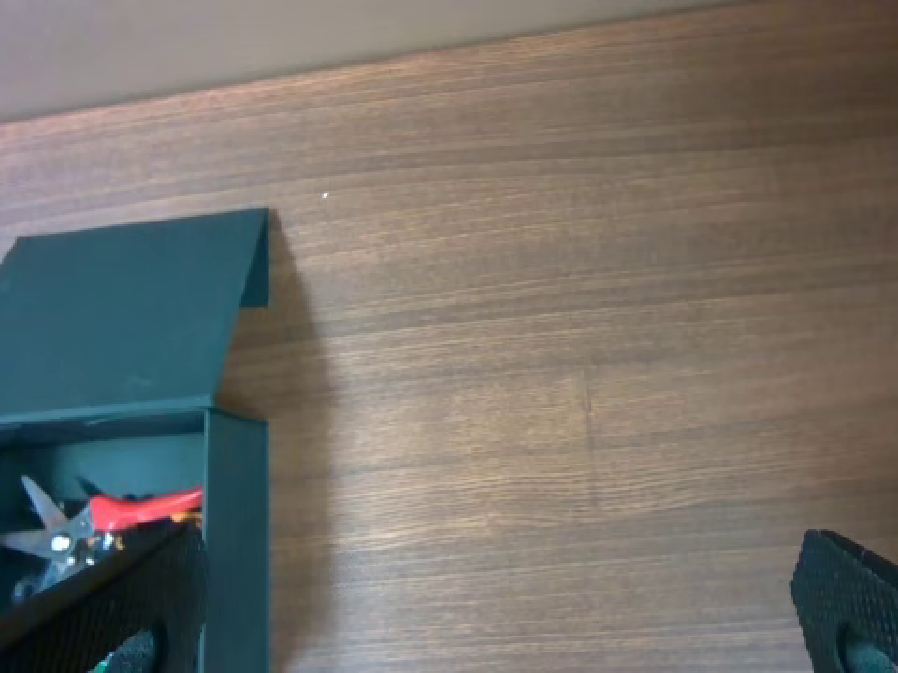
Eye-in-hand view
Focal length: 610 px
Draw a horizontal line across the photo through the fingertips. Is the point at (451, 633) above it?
no
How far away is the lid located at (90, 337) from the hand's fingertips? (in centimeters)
40
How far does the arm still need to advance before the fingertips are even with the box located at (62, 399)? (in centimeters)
24
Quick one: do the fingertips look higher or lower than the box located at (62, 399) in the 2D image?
lower
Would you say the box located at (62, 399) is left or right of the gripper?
left
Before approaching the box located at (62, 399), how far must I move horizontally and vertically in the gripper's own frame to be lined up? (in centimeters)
left by 27, then down by 12
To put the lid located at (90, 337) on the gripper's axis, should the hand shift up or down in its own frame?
down
